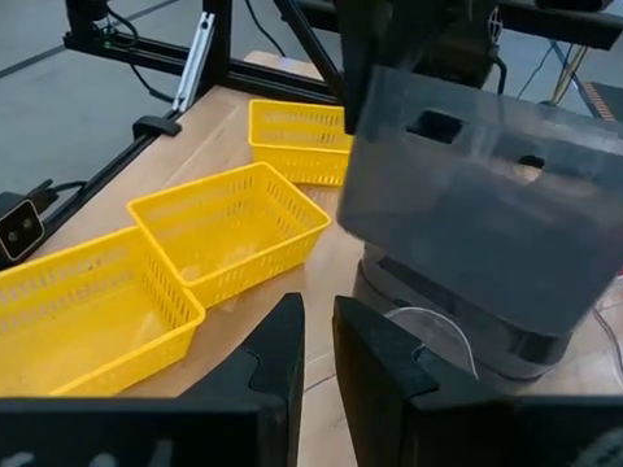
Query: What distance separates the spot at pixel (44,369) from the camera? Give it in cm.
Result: ~29.6 cm
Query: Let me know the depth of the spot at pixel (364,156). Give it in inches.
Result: ~8.4 in
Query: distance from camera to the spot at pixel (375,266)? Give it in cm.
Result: ~30.3 cm
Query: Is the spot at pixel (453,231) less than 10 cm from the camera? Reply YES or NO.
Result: NO
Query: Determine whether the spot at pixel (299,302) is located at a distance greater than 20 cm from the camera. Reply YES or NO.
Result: NO
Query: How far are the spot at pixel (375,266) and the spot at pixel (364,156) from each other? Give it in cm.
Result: ~11.0 cm
